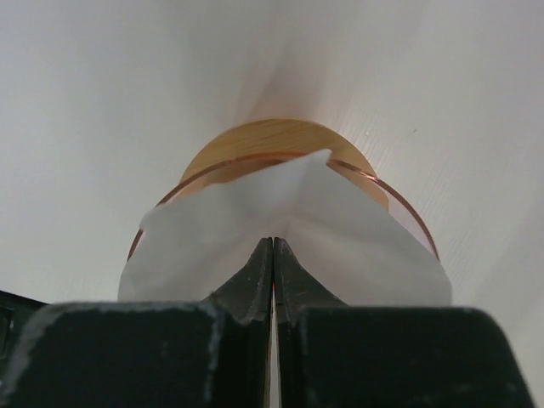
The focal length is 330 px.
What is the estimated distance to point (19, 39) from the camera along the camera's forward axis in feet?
0.916

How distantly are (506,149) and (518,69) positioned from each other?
0.070m

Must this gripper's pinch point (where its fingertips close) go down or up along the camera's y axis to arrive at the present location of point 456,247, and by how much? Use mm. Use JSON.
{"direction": "down", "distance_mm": 27}

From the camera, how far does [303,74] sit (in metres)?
0.289

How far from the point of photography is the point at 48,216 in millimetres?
335

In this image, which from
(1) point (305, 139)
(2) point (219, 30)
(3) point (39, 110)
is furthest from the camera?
(3) point (39, 110)

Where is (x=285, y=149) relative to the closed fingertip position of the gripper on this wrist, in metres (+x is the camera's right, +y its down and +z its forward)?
(0.006, -0.048, 0.029)

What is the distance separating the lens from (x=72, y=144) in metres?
0.310

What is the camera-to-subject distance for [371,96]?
0.972 ft

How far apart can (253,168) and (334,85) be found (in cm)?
15.5

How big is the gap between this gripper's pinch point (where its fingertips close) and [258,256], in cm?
3.4

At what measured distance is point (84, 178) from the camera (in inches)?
12.68

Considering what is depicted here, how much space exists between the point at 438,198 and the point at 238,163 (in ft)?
0.772

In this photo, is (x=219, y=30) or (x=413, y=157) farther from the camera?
(x=413, y=157)

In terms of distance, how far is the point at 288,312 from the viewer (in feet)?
0.229

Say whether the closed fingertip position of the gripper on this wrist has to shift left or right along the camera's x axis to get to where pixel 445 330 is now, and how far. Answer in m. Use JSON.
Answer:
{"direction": "right", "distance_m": 0.018}

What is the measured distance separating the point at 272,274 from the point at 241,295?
2.5 centimetres

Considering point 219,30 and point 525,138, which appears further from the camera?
point 525,138

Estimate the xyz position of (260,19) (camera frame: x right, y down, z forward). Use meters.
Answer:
(-0.013, -0.155, 0.275)

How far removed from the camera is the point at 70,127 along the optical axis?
0.305m

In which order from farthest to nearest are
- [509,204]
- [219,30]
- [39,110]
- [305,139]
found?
[509,204] → [39,110] → [219,30] → [305,139]

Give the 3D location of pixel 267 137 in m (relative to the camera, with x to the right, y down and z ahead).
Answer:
(-0.005, -0.037, 0.176)

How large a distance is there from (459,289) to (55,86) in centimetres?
45.5

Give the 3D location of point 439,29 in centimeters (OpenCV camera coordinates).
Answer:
(13.7, -14.9, 27.7)

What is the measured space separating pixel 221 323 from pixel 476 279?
1.329ft

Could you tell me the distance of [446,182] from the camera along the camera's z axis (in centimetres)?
32.4

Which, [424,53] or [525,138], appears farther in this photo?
[525,138]
